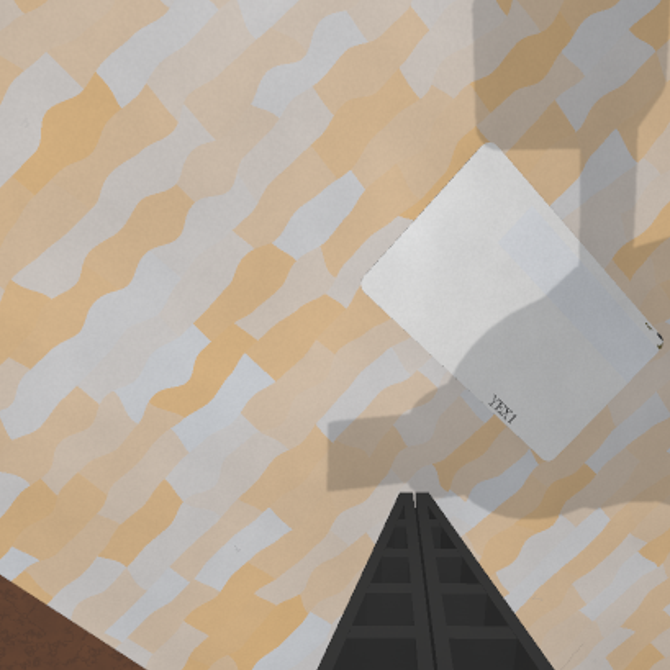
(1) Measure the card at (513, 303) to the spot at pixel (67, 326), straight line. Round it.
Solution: 12 cm.
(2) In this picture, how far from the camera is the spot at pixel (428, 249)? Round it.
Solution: 14 cm.
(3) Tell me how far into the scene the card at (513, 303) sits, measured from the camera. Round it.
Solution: 14 cm.
